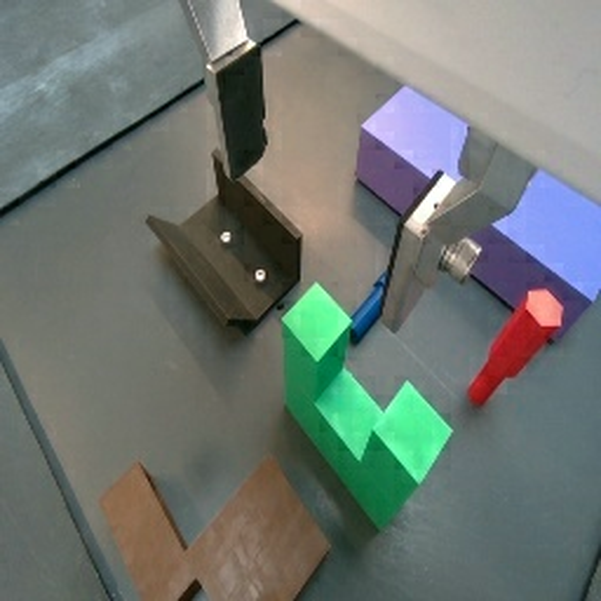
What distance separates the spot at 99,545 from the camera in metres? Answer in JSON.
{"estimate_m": 0.256}
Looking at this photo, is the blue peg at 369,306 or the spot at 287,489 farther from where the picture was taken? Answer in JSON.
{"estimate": "blue peg at 369,306"}
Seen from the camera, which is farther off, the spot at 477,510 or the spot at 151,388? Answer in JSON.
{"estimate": "spot at 151,388"}
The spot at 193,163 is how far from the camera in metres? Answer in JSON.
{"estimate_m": 0.425}
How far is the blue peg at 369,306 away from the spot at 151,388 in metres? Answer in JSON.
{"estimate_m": 0.193}
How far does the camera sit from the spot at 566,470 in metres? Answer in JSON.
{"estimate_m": 0.278}
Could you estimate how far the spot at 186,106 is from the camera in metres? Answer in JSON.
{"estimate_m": 0.472}
